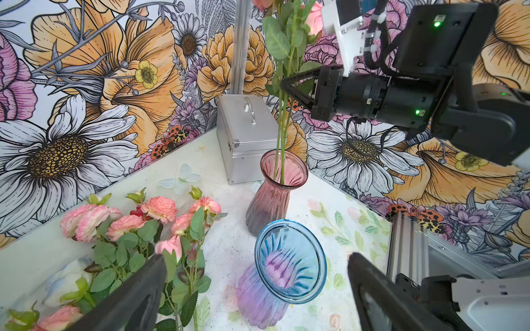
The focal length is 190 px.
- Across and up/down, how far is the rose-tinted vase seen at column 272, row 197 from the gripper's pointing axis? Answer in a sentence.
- Move the gripper 3 centimeters to the right and 16 centimeters down.
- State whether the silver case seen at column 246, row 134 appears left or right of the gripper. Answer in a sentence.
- Horizontally, the silver case seen at column 246, row 134 is offset from the gripper to the left.
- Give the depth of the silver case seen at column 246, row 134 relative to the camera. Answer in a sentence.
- The camera sees the silver case seen at column 246, row 134 at a depth of 52 centimeters.
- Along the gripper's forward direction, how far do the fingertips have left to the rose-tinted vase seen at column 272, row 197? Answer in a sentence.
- Projected onto the approach axis, the distance from the fingertips to the rose-tinted vase seen at column 272, row 197 comes to 26 centimeters.
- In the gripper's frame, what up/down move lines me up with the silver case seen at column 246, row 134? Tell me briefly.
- Go 8 centimeters down.
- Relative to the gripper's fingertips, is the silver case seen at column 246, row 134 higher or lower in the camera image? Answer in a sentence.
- The silver case seen at column 246, row 134 is higher in the camera image.
